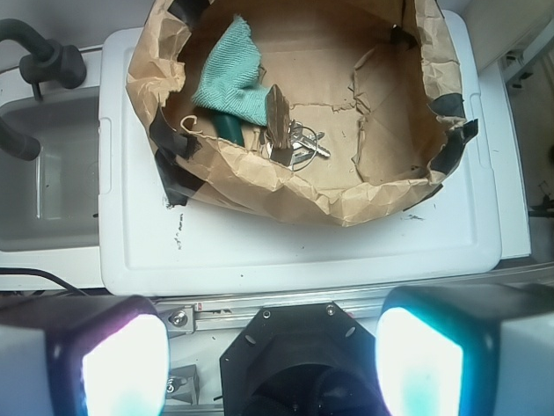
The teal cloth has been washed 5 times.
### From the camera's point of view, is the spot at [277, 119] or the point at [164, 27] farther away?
The spot at [277, 119].

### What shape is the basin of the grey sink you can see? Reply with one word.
Rectangular

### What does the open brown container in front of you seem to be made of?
Brown paper

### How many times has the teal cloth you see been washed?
5 times

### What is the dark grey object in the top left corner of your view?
It is a faucet.

